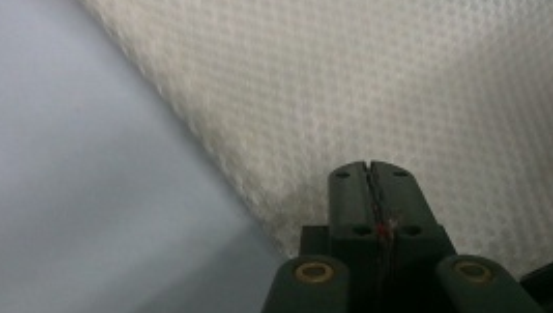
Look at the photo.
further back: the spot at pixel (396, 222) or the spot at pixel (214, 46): The spot at pixel (214, 46)
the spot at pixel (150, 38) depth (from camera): 12 cm
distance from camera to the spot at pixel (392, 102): 13 cm
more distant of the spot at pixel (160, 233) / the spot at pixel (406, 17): The spot at pixel (406, 17)
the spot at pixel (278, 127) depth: 12 cm
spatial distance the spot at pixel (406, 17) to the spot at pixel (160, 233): 10 cm
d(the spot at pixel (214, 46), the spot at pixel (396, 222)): 8 cm
